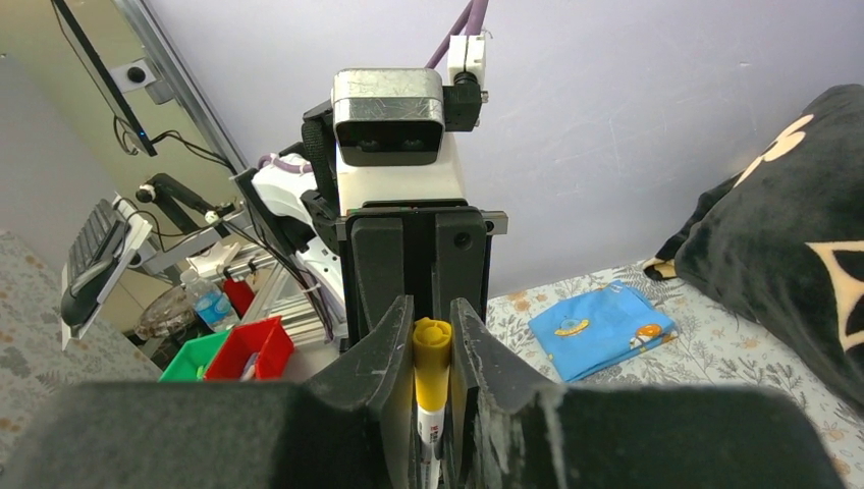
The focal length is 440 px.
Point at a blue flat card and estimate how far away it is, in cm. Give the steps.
Position in the image: (600, 326)
Opposite edges: (544, 351), (652, 305)
Size in the image = sqrt((652 - 544)**2 + (351 - 305)**2) = 117 px
Physical size ~ 17.8 cm
Depth = focal length * physical size / size in the image = 440 * 17.8 / 117 = 66.9 cm
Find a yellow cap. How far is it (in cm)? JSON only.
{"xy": [432, 351], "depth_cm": 12.6}
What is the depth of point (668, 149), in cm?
73.7
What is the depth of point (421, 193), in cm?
20.2
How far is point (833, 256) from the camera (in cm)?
43.9
